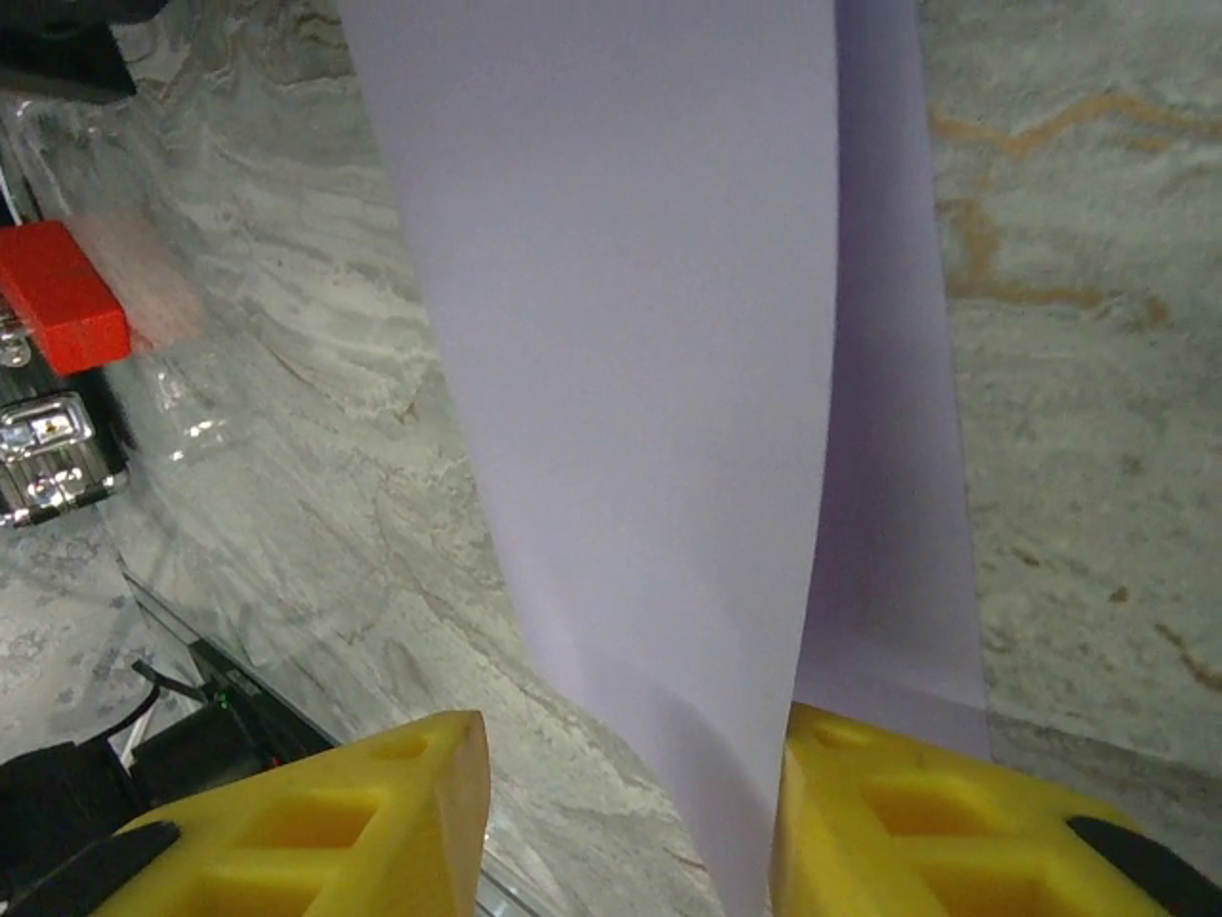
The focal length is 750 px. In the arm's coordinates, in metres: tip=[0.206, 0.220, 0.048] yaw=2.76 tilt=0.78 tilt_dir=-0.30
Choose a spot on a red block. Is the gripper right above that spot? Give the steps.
Red block: at (52, 287)
Where the gripper would land: (770, 616)
Offset right in the picture ~ -0.331 m
Offset up in the picture ~ -0.004 m
Picture right, in the arm's axes = (cos(yaw), sin(yaw)) = (cos(2.76), sin(2.76)) = (-0.928, 0.372)
Picture up, in the arm's axes = (-sin(yaw), cos(yaw)) = (-0.372, -0.928)
Move = offset right * picture right + offset up * picture up = -0.331 * (-0.928, 0.372) + (-0.004) * (-0.372, -0.928) = (0.309, -0.119) m
Target = tip + move = (0.206, 0.220) + (0.309, -0.119) = (0.515, 0.101) m
Distance to move = sqrt(0.309**2 + (-0.119)**2) = 0.331 m
Lined up (within 0.02 m)? 0.331 >= 0.02, so no
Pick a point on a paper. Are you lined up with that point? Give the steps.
Paper: at (617, 180)
Where the gripper would land: (770, 616)
Offset right in the picture ~ -0.031 m
Offset up in the picture ~ 0.060 m
Picture right, in the arm's axes = (cos(yaw), sin(yaw)) = (cos(2.76), sin(2.76)) = (-0.928, 0.372)
Picture up, in the arm's axes = (-sin(yaw), cos(yaw)) = (-0.372, -0.928)
Move = offset right * picture right + offset up * picture up = -0.031 * (-0.928, 0.372) + 0.060 * (-0.372, -0.928) = (0.006, -0.067) m
Target = tip + move = (0.206, 0.220) + (0.006, -0.067) = (0.212, 0.153) m
Distance to move = sqrt(0.006**2 + (-0.067)**2) = 0.067 m
Lined up (within 0.02 m)? 0.067 >= 0.02, so no
